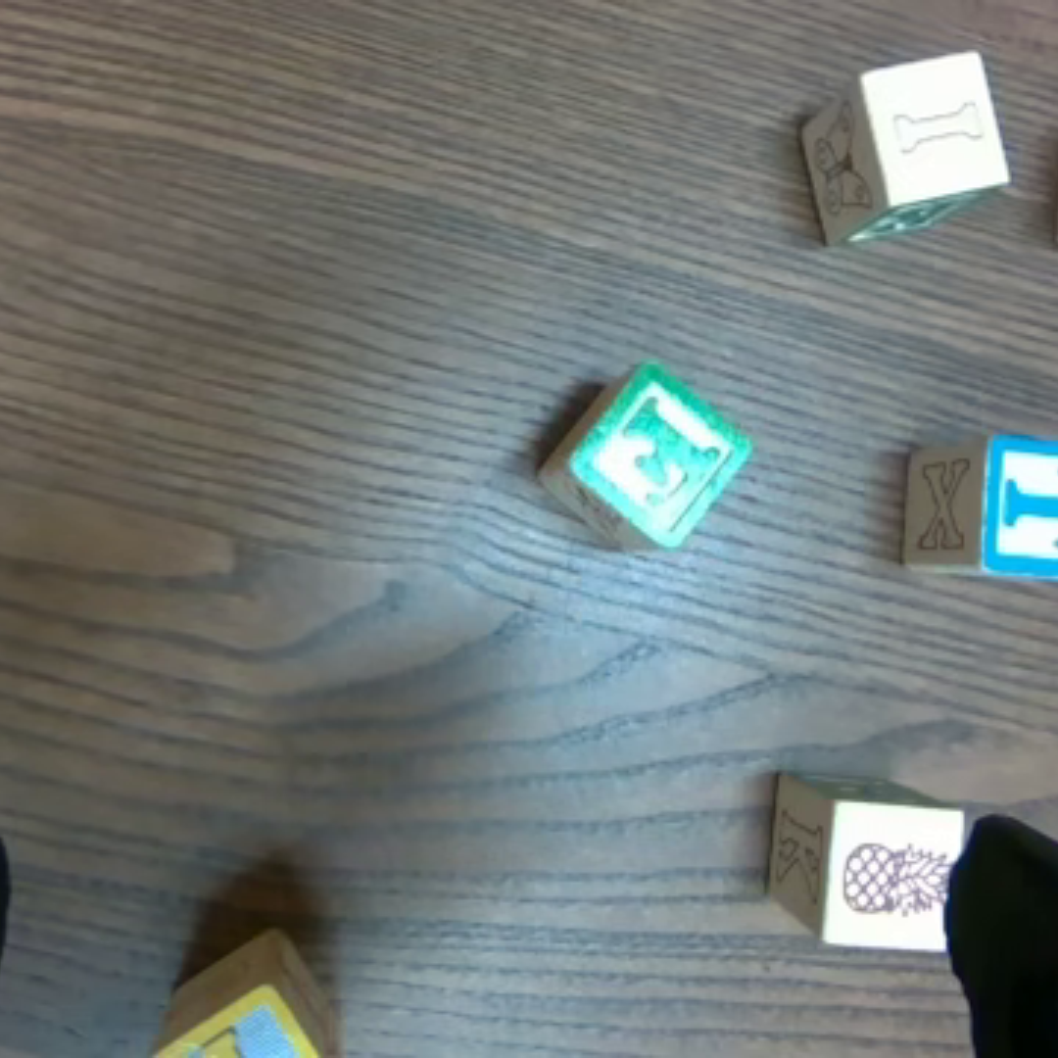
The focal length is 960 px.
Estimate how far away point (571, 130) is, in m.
0.235
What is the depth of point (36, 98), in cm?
22.2
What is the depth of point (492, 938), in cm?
22.5
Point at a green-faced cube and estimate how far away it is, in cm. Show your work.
Location: (653, 454)
Edge pixels: (595, 525), (699, 397)
Size in pixels = sqrt((699 - 595)^2 + (525 - 397)^2) = 165 px
Physical size: about 3.5 cm
Depth = focal length * physical size / size in pixels = 960 * 3.5 / 165 = 20.4 cm
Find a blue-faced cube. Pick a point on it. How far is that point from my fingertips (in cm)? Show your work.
Where the fingertips would meet: at (435, 869), depth: about 9.5 cm
Blue-faced cube: at (1006, 495), depth: about 20.9 cm
Forward = object depth - fingertip depth = 20.9 - 9.5 = 11.4 cm
Right of the fingertips: about 12.5 cm
Down from the fingertips: about -4.2 cm
Total distance = sqrt(forward^2 + right^2 + down^2) = sqrt(11.4^2 + 12.5^2 + (-4.2)^2) = 17.4 cm
